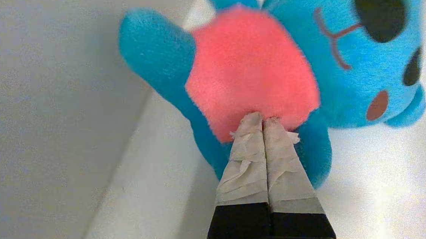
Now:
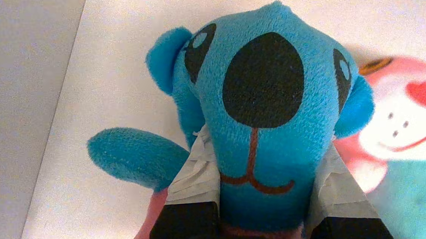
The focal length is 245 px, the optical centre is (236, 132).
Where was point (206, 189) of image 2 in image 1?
on the gripper
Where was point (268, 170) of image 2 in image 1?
moved
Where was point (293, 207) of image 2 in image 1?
moved
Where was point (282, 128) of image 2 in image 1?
moved
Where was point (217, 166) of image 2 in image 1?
moved
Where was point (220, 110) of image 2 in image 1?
moved
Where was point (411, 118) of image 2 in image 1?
out of view
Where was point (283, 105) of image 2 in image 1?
moved
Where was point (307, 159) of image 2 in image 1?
moved
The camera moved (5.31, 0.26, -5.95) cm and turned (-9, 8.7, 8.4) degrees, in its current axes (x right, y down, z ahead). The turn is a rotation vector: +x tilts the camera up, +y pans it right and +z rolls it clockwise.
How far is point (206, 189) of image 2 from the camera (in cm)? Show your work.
Same point in image 1: it moves with the camera, so can't triangulate
Depth ≈ 8.2 cm
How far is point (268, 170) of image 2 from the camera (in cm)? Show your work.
Same point in image 1: it moved, so can't triangulate
Depth ≈ 8.9 cm
